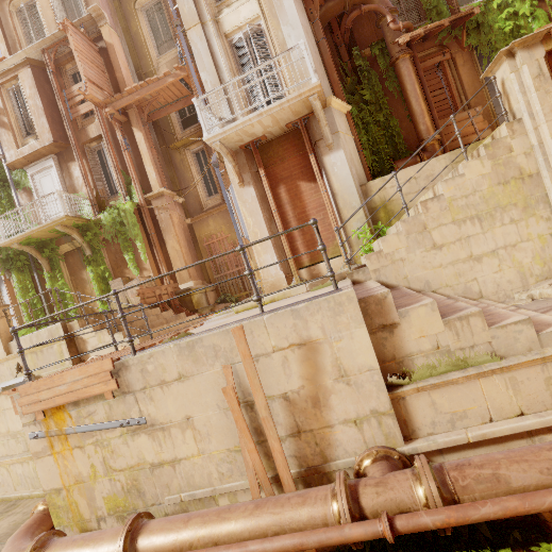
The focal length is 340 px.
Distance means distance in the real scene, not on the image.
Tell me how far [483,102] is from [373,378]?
11.4 metres

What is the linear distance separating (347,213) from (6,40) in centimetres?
1876

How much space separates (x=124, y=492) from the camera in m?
4.93

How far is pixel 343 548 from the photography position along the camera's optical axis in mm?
4308

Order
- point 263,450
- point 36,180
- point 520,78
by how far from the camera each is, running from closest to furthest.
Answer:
point 263,450 < point 520,78 < point 36,180

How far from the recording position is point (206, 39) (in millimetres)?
10428

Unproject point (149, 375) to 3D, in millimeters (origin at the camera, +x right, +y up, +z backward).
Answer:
(-1774, -1408, -4779)

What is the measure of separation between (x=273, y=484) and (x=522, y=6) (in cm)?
1510

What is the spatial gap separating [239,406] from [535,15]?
14625 millimetres

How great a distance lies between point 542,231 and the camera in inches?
254

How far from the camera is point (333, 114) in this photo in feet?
30.5

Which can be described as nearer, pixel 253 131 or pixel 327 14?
pixel 253 131

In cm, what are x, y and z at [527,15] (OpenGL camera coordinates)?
(797, 826, -1083)

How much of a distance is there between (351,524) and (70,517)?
440 centimetres

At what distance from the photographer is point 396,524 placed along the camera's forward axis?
10.5 ft

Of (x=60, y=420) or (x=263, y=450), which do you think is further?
(x=60, y=420)

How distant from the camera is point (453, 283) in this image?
6794 mm

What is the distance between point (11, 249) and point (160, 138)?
8.97m

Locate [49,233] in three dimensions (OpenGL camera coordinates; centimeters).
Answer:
(-990, 185, -1507)

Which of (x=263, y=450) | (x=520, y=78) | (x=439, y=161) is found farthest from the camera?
(x=439, y=161)

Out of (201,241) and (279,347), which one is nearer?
(279,347)

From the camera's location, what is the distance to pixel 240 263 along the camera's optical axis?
16.0 m

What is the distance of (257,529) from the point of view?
3788 millimetres
